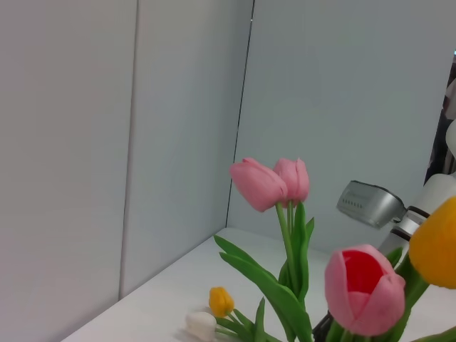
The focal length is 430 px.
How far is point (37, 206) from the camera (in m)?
0.493
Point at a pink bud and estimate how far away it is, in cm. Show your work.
Position in the image: (260, 185)
Edge pixels: (240, 162), (276, 203)
Size in pixels = sqrt((276 - 240)**2 + (203 - 162)**2) = 55 px
True size ~ 4.0 cm
Depth = focal length * true size / size in pixels = 430 * 4.0 / 55 = 31.3 cm
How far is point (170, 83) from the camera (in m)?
0.710
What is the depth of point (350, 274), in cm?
17.3
